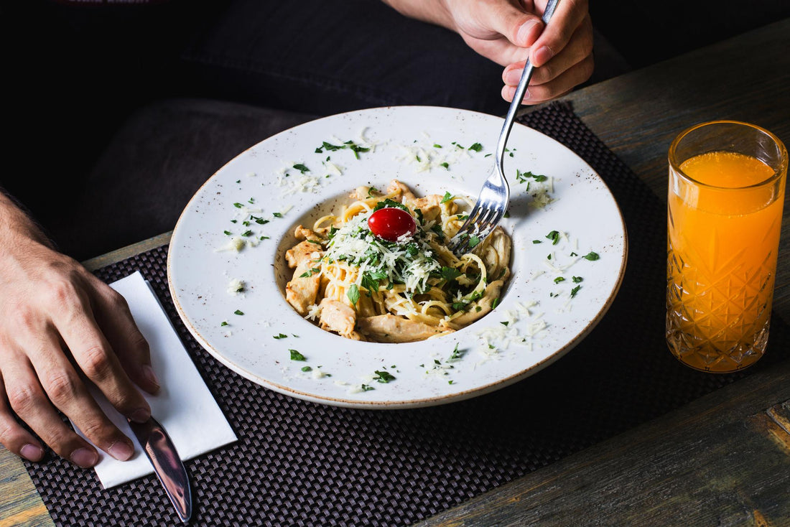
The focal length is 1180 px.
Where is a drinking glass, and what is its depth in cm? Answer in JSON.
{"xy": [723, 242], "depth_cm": 65.5}
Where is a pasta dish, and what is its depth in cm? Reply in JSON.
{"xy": [394, 268], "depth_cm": 75.6}
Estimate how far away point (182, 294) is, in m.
0.725
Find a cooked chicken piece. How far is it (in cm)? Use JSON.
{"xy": [396, 329], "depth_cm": 72.7}
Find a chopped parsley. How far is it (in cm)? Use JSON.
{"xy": [342, 147], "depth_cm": 84.2}
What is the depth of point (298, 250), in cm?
78.8
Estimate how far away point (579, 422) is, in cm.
68.9
